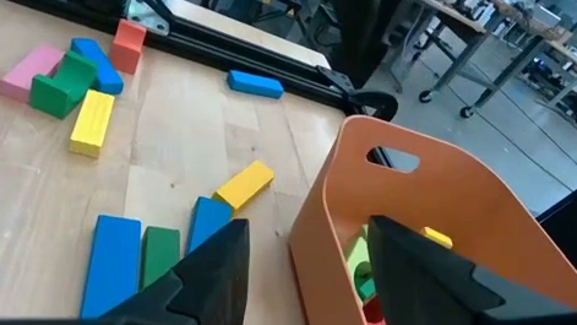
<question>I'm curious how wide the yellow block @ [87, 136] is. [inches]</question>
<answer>around 0.9 in</answer>
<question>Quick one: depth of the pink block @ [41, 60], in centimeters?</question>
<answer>around 35.3 cm</answer>
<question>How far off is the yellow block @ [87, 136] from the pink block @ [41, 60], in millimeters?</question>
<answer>around 101 mm</answer>
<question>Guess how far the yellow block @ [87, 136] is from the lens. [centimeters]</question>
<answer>around 31.2 cm</answer>
